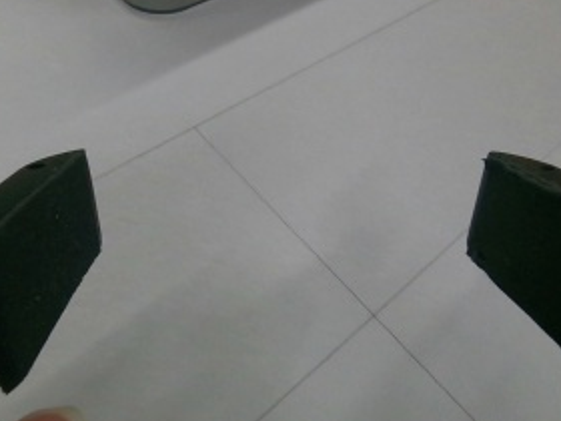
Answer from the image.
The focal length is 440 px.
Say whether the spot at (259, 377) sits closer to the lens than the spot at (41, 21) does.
yes
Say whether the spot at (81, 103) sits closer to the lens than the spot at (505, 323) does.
no
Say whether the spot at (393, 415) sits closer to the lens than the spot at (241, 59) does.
yes
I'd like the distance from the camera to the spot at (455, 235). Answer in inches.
About 6.0 inches.
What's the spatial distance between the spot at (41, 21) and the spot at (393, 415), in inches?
Looks like 8.1 inches.
